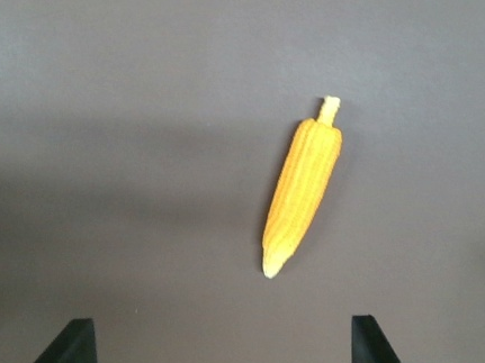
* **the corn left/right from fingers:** Right: 66mm
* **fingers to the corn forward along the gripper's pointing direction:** 291mm
